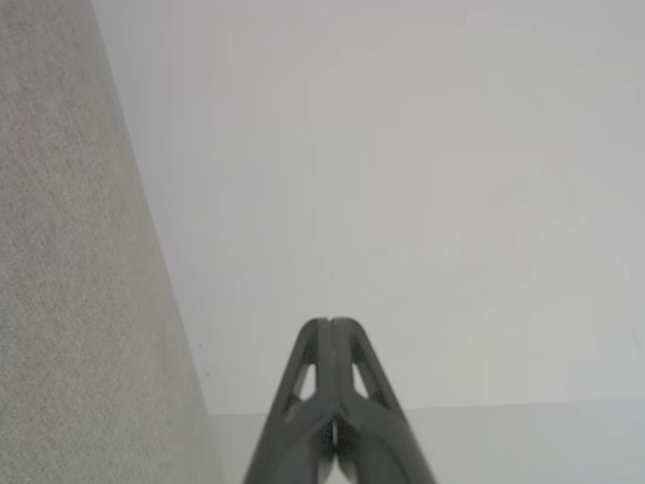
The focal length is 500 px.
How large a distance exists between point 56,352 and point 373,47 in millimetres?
371

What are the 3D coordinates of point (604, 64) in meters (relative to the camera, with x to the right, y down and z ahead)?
(0.266, -0.168, 0.470)

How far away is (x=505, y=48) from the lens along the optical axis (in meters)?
0.472

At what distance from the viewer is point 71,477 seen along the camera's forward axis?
26.3 cm

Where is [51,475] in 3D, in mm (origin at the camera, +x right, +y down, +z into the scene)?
(-136, 116, 246)

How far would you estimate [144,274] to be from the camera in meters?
0.399

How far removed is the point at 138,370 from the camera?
1.212 ft

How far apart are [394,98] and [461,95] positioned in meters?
0.066

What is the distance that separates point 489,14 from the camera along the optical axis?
0.460 m

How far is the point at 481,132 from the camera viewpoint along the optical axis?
514mm

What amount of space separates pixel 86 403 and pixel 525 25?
469 millimetres

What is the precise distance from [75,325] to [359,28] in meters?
0.351

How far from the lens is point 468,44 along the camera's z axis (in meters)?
0.472

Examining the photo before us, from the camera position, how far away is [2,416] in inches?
8.38

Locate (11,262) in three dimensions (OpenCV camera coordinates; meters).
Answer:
(-0.140, 0.009, 0.224)

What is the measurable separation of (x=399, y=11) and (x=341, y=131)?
12.3 centimetres

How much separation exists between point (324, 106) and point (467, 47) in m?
0.146

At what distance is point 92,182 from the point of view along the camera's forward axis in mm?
311

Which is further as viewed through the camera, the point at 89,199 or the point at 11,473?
the point at 89,199
